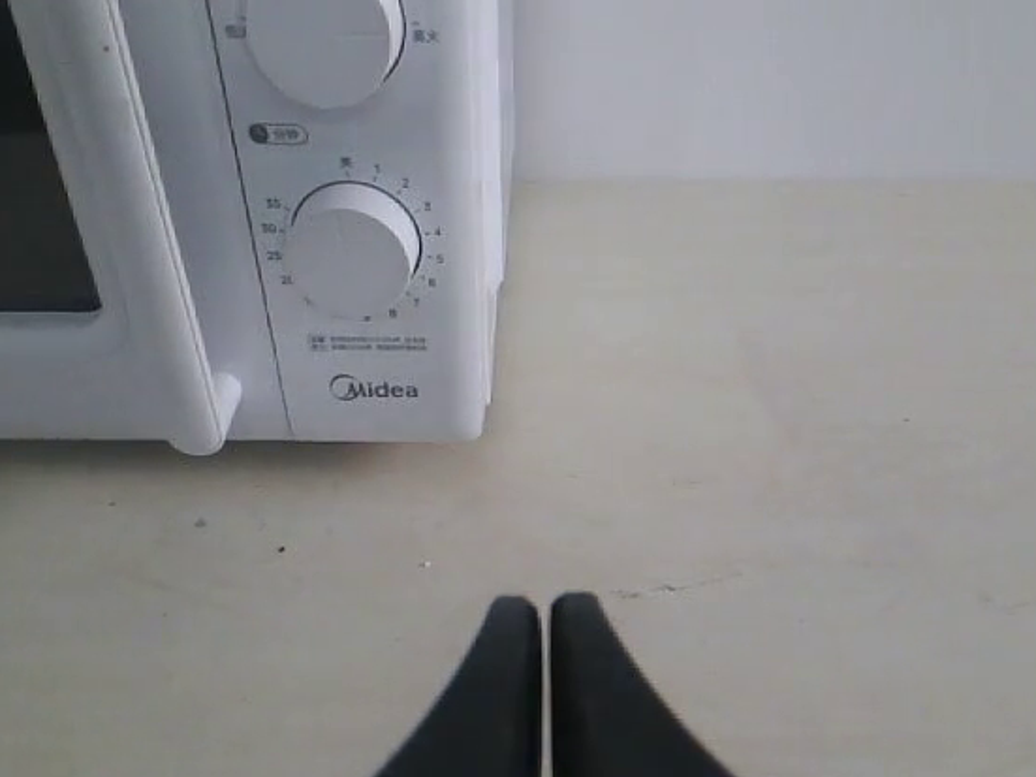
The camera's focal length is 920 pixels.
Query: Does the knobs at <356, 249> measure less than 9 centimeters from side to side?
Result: Yes
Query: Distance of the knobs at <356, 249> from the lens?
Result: Approx. 0.322 meters
